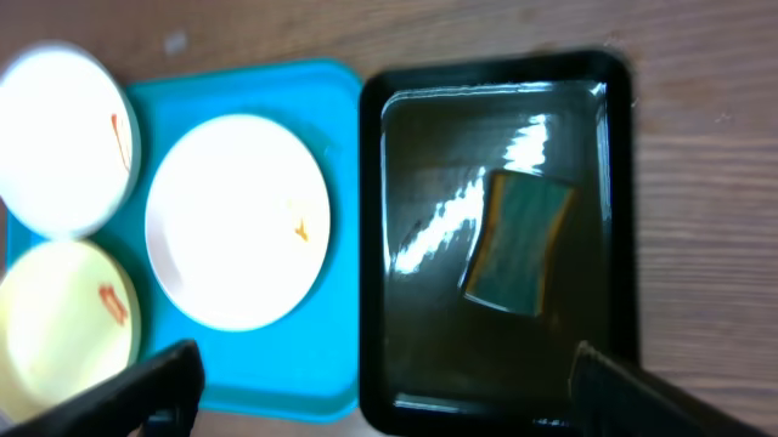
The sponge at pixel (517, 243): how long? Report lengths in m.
0.104 m
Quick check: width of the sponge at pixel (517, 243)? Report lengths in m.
0.053 m
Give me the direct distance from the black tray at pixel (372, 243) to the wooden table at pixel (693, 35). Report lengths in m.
0.276 m
